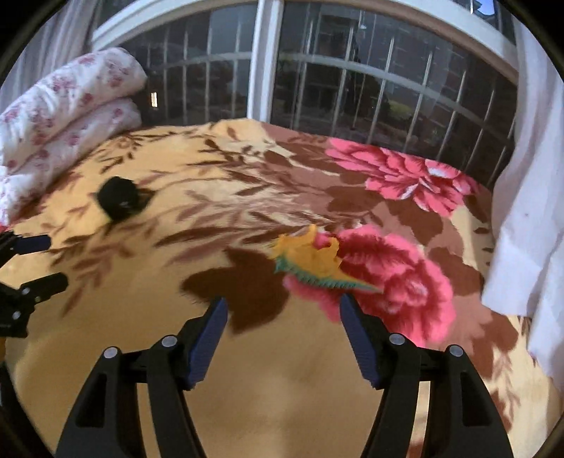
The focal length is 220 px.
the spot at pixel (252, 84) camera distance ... 41.5 centimetres.
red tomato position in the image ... Not in this picture.
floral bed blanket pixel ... (159, 310)
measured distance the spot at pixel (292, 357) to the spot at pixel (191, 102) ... 83.3 centimetres.
